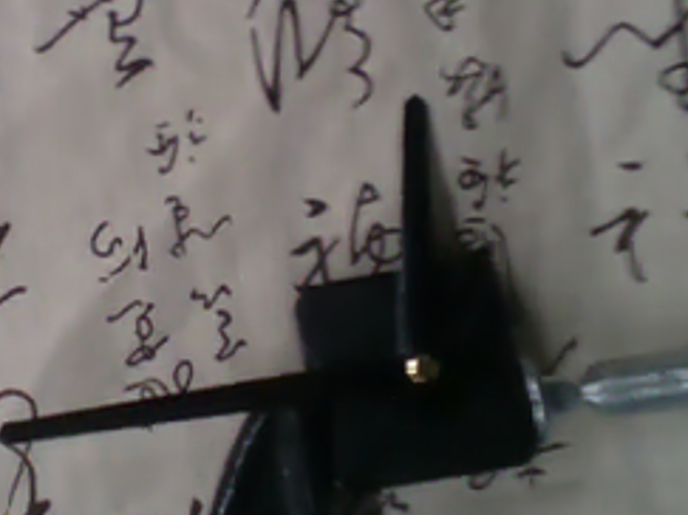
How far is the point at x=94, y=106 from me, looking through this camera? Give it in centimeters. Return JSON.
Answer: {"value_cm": 34.2}
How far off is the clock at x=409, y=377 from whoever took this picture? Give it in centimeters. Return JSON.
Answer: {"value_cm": 32.6}
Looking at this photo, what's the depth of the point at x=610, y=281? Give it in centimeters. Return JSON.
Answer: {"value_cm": 36.2}
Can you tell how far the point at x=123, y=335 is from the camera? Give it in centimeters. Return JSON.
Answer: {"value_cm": 34.4}
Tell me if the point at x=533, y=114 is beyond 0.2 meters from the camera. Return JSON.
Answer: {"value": true}
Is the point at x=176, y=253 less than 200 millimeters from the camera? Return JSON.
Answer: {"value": false}
